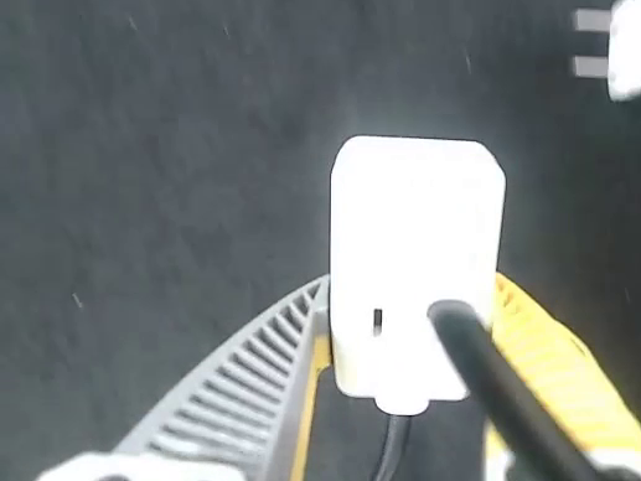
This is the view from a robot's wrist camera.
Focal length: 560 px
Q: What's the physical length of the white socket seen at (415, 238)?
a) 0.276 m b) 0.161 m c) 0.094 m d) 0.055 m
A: d
